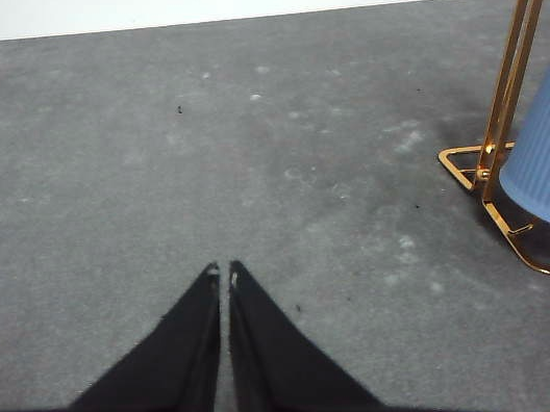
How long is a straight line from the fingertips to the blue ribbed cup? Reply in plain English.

It's 0.181m.

